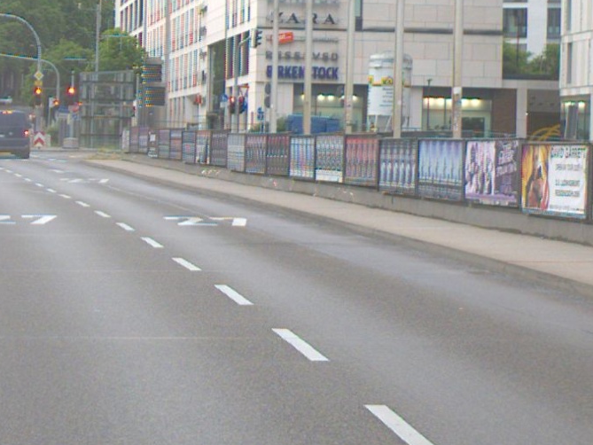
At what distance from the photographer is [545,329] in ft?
72.3

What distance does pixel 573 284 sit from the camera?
2861cm

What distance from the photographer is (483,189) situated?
1726 inches

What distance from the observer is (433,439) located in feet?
48.0

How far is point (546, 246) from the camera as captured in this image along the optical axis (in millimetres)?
33358

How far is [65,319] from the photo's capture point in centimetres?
2238
